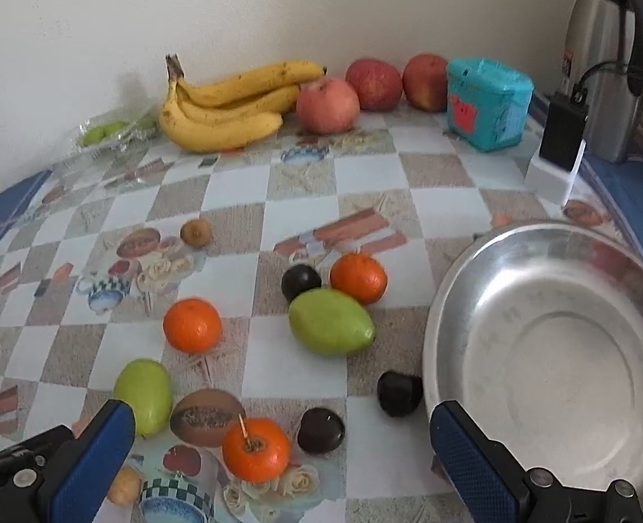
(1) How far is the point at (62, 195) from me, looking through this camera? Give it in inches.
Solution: 16.8 in
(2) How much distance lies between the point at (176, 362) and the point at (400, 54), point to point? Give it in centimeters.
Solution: 48.6 cm
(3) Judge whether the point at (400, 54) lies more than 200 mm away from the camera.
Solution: yes
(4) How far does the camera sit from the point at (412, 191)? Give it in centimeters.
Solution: 30.7 cm
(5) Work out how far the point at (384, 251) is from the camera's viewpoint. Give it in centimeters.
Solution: 26.7 cm
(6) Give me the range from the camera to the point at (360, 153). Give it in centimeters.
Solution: 35.6 cm
